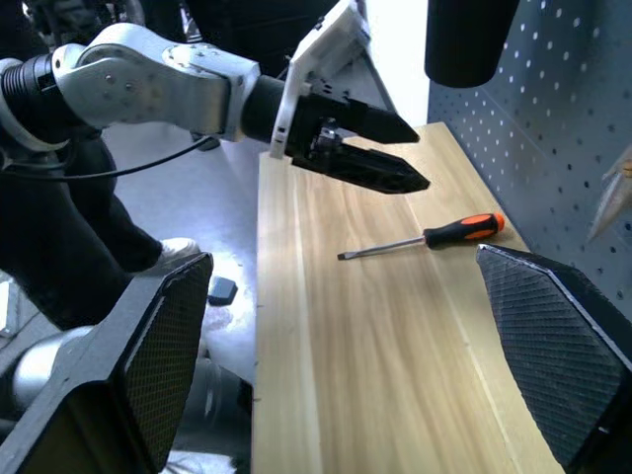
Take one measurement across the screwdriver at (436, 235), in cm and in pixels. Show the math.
Physical size ≈ 18.1 cm
Edges: (338, 255), (503, 222)
Apparent size = sqrt((503 - 338)^2 + (255 - 222)^2) = 168 px
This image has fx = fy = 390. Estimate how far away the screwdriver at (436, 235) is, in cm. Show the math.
Distance = focal length * physical size / apparent size = 390 * 18.1 / 168 = 42.0 cm
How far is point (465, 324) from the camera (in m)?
0.340
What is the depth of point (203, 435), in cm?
42.4
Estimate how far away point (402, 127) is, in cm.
29.2
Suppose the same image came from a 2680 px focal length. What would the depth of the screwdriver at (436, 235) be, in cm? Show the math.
Distance = focal length * physical size / apparent size = 2680 * 18.1 / 168 = 288.7 cm
